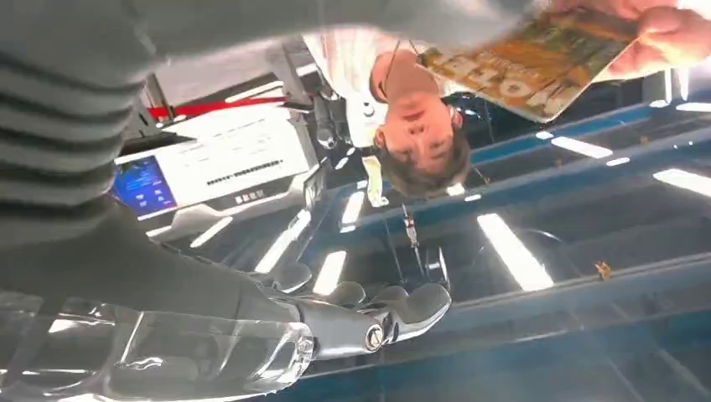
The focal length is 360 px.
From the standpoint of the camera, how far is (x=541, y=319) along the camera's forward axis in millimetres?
2329

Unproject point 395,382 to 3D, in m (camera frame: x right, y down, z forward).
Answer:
(0.247, 1.139, 2.299)

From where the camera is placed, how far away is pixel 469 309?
2377mm

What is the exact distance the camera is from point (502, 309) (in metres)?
2.334

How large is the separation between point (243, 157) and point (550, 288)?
4.172 m

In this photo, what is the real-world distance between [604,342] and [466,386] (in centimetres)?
82.3

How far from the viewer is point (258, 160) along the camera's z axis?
16.757 feet

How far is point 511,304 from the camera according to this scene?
2.312 metres

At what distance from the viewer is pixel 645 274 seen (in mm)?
2077

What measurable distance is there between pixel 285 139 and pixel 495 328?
3689 mm

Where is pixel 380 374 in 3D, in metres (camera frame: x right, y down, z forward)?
(0.154, 1.106, 2.332)

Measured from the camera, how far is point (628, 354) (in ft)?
6.667

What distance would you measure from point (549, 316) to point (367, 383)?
49.20 inches

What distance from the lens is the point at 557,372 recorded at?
2.077 meters

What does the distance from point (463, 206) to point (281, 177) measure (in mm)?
2488

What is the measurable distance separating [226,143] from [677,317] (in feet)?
16.289

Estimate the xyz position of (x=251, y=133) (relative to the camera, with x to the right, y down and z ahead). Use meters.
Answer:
(-1.466, -0.977, 5.048)

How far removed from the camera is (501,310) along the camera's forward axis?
7.660 feet
